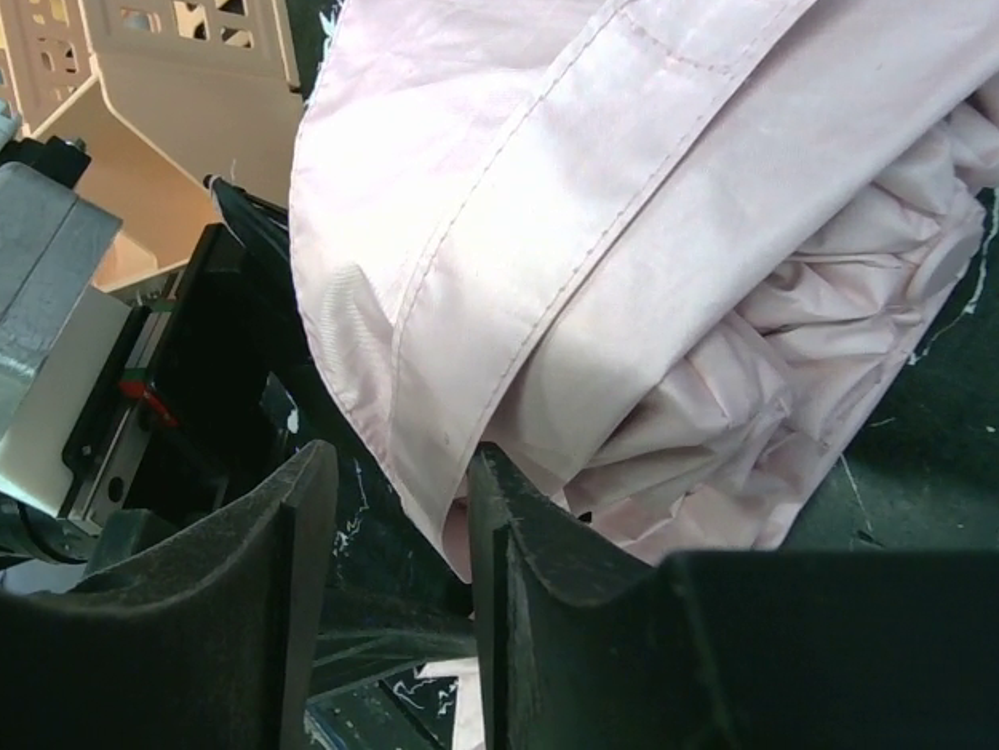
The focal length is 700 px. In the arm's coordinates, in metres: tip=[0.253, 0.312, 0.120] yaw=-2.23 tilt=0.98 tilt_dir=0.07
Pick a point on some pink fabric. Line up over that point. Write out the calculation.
Pink fabric: at (638, 181)
Going straight down, the gripper lands at: (633, 380)
Gap right in the image ≈ 0.050 m
Gap up in the image ≈ 0.055 m
Image right, in the arm's axes = (cos(yaw), sin(yaw)) = (cos(-2.23), sin(-2.23)) = (-0.612, -0.790)
Image up, in the arm's axes = (-sin(yaw), cos(yaw)) = (0.790, -0.612)
Move = gap right · image right + gap up · image up = 0.050 · (-0.612, -0.790) + 0.055 · (0.790, -0.612) = (0.013, -0.073) m
New position = tip + move = (0.253, 0.312) + (0.013, -0.073) = (0.266, 0.239) m
Length of the move = √(0.013² + (-0.073)²) = 0.074 m
Lined up to begin with (within 0.02 m)? 0.074 ≥ 0.02, so no
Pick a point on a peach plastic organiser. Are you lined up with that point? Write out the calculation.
Peach plastic organiser: at (143, 69)
Going straight down, the gripper lands at: (633, 380)
Gap right in the image ≈ -0.161 m
Gap up in the image ≈ 0.105 m
Image right, in the arm's axes = (cos(yaw), sin(yaw)) = (cos(-2.23), sin(-2.23)) = (-0.612, -0.790)
Image up, in the arm's axes = (-sin(yaw), cos(yaw)) = (0.790, -0.612)
Move = gap right · image right + gap up · image up = -0.161 · (-0.612, -0.790) + 0.105 · (0.790, -0.612) = (0.181, 0.063) m
New position = tip + move = (0.253, 0.312) + (0.181, 0.063) = (0.434, 0.375) m
Length of the move = √(0.181² + 0.063²) = 0.192 m
Lined up (within 0.02 m)? 0.192 ≥ 0.02, so no
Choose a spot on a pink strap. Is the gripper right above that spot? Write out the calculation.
Pink strap: at (675, 42)
Going straight down, the gripper lands at: (633, 380)
Gap right in the image ≈ 0.050 m
Gap up in the image ≈ 0.077 m
Image right, in the arm's axes = (cos(yaw), sin(yaw)) = (cos(-2.23), sin(-2.23)) = (-0.612, -0.790)
Image up, in the arm's axes = (-sin(yaw), cos(yaw)) = (0.790, -0.612)
Move = gap right · image right + gap up · image up = 0.050 · (-0.612, -0.790) + 0.077 · (0.790, -0.612) = (0.030, -0.087) m
New position = tip + move = (0.253, 0.312) + (0.030, -0.087) = (0.283, 0.225) m
Length of the move = √(0.030² + (-0.087)²) = 0.092 m
Lined up (within 0.02 m)? 0.092 ≥ 0.02, so no
